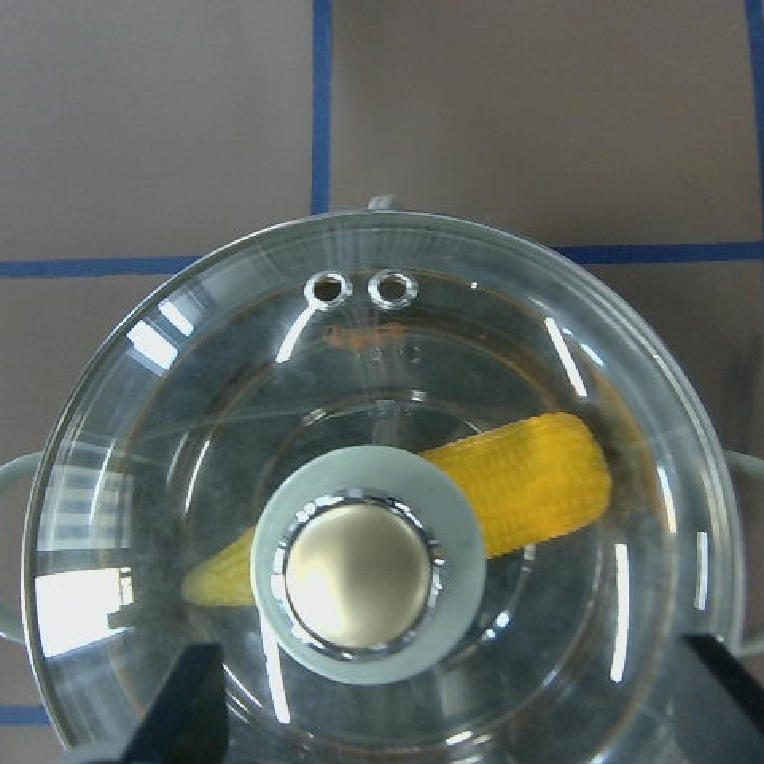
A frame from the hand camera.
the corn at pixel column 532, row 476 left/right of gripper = right
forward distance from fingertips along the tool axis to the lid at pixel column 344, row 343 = 15.9 cm
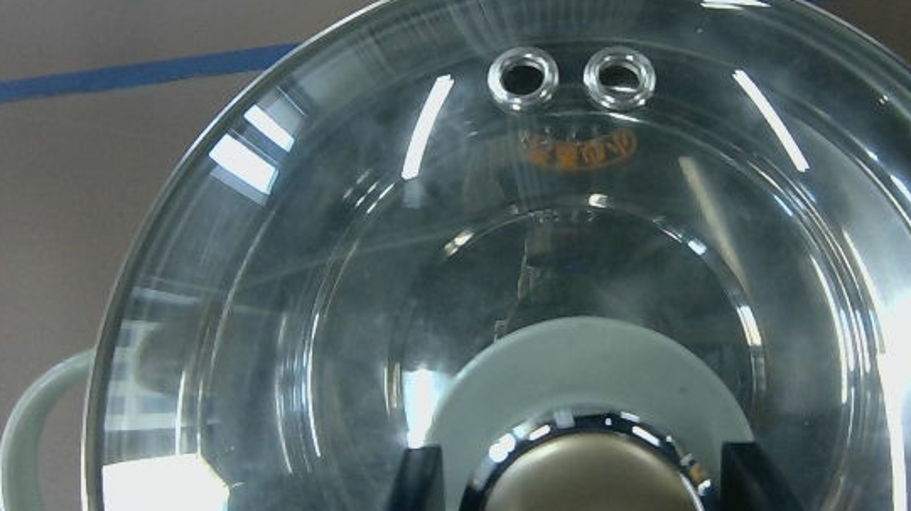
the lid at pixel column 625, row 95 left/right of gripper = right
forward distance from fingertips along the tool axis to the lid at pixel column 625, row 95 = 5.5 cm
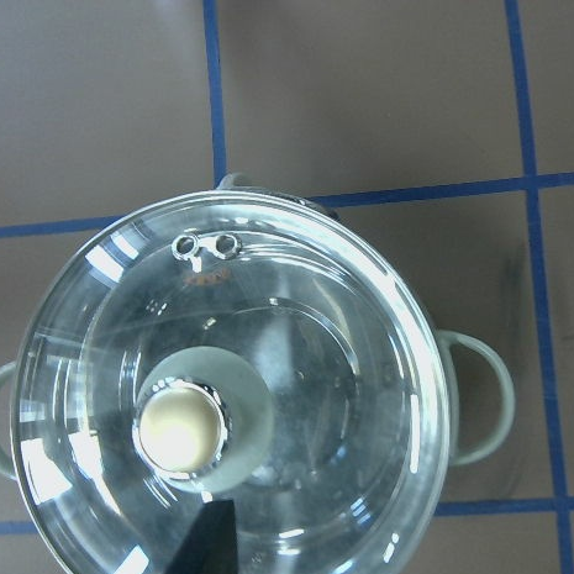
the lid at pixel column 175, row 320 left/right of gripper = left
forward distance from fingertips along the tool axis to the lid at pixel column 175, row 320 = 22.3 cm
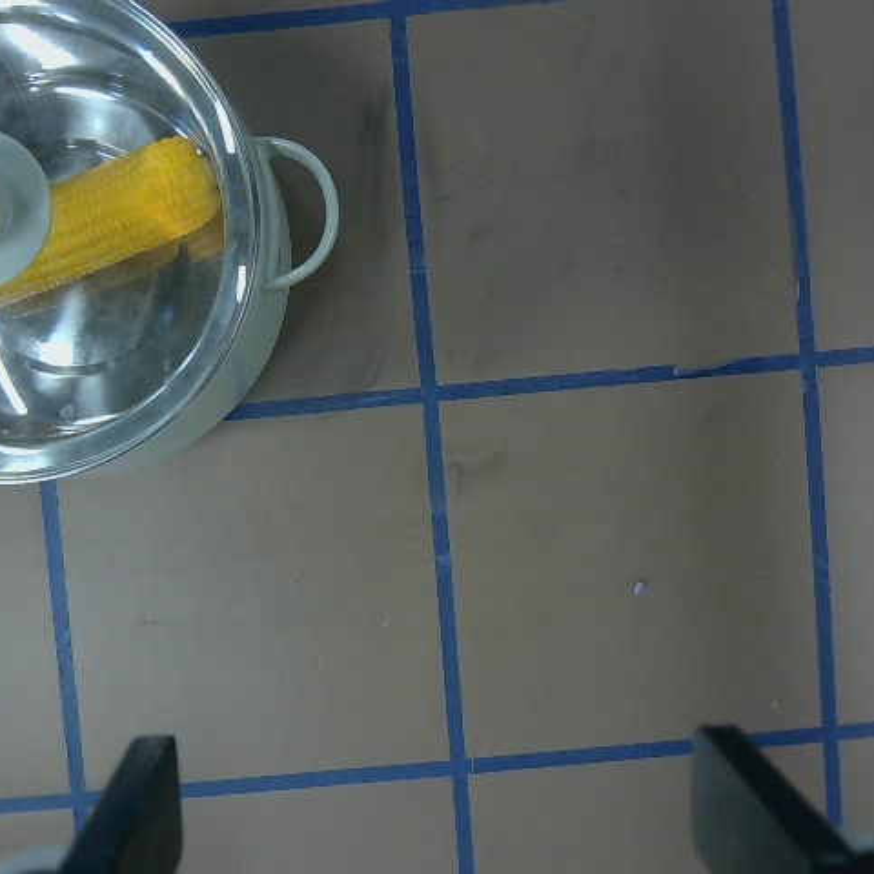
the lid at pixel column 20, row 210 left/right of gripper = left
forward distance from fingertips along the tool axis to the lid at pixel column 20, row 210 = 20.8 cm
